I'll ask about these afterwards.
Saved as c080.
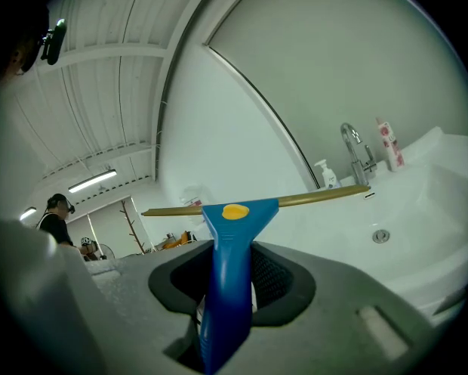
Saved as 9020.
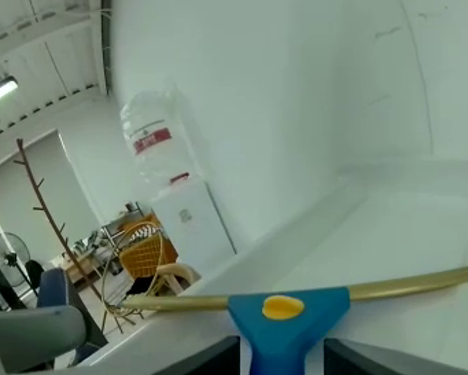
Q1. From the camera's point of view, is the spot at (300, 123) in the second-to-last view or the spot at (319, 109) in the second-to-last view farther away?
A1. The spot at (300, 123) in the second-to-last view

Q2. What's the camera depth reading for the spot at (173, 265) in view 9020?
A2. 567 millimeters

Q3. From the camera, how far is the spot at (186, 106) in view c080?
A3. 1056 millimeters

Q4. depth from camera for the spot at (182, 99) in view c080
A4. 1061 millimeters

